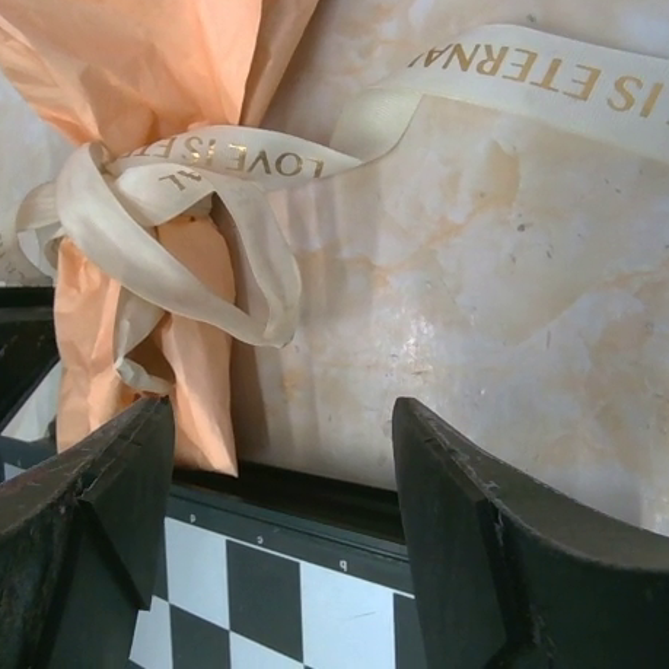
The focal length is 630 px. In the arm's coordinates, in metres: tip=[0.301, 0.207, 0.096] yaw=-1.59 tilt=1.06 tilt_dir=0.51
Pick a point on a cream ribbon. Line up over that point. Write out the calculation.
Cream ribbon: pixel (643, 104)
Where the gripper would land: (445, 382)
Gap right in the picture ≈ 0.060 m
Gap up in the picture ≈ 0.079 m
Picture right, in the arm's axes = (cos(yaw), sin(yaw)) = (cos(-1.59), sin(-1.59)) = (-0.019, -1.000)
Picture up, in the arm's axes = (-sin(yaw), cos(yaw)) = (1.000, -0.019)
Move = gap right · picture right + gap up · picture up = 0.060 · (-0.019, -1.000) + 0.079 · (1.000, -0.019) = (0.078, -0.062) m
New position = tip + move = (0.301, 0.207) + (0.078, -0.062) = (0.379, 0.145) m
Distance to move = √(0.078² + (-0.062)²) = 0.100 m
Lined up before moving (within 0.02 m)? 0.100 ≥ 0.02, so no
